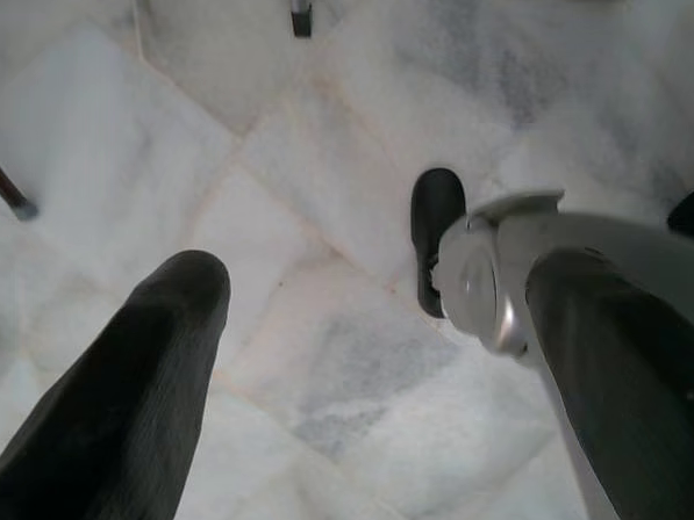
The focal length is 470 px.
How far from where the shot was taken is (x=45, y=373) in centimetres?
65.8

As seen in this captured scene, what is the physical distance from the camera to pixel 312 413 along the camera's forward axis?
2.107ft

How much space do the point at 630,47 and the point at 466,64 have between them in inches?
7.74

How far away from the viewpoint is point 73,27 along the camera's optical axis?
0.58 m

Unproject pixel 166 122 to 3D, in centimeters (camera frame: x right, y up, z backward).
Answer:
(-22.9, 17.5, -59.3)

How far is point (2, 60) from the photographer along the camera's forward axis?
0.59m

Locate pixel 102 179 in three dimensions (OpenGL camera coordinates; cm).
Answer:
(-31.8, 10.5, -60.9)

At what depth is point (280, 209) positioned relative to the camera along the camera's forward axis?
0.60 metres

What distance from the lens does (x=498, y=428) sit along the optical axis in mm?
635

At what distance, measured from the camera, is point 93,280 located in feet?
2.07

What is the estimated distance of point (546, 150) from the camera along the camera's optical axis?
582mm

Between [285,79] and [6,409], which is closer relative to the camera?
[285,79]

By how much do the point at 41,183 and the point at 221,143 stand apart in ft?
0.82

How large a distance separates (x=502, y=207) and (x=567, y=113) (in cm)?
35.4

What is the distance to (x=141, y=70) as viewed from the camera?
0.58 meters

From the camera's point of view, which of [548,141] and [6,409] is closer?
[548,141]

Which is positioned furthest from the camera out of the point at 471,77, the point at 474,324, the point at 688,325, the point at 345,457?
the point at 345,457

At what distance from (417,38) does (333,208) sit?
231 mm

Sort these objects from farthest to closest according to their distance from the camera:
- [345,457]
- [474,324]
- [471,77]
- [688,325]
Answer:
[345,457], [471,77], [474,324], [688,325]

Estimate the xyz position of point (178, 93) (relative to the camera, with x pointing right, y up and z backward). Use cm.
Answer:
(-21.2, 21.0, -58.7)

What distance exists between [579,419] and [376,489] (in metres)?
0.64

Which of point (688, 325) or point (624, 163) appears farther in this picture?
point (624, 163)

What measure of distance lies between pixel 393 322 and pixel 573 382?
21.20 inches
